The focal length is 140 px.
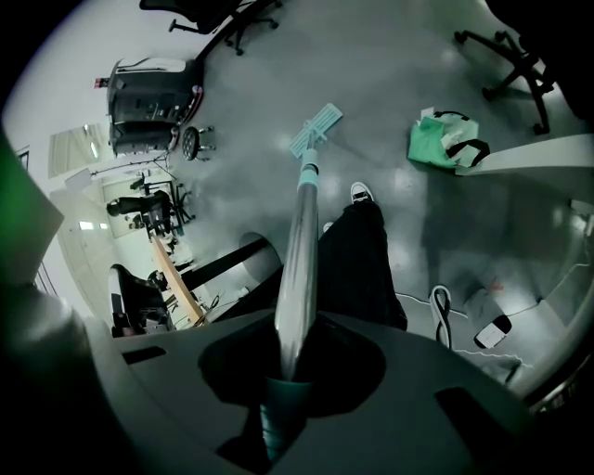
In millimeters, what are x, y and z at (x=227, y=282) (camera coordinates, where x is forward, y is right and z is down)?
(1995, -1062, 674)

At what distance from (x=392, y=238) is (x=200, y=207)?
2.094 meters

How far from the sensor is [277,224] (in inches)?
41.11

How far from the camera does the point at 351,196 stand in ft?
2.305

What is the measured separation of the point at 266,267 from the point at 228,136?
1241 mm

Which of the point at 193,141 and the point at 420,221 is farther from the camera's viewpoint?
the point at 193,141

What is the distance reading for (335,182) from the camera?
73.1 centimetres

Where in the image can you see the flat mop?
[299,241]

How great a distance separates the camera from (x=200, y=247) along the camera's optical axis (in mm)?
2162

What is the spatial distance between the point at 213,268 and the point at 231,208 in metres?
0.672

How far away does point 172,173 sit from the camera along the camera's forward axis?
6.461ft

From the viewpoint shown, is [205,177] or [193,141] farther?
[205,177]

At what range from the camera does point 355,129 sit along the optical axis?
57.5 cm

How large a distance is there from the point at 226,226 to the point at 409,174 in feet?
5.255

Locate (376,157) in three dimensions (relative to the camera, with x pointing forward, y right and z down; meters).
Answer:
(0.579, 0.394, -0.404)

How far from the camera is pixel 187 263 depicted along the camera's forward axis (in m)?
3.218

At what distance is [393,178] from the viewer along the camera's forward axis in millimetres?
572

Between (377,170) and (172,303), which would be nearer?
(377,170)

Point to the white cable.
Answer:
(441,301)

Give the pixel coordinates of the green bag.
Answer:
[444,139]
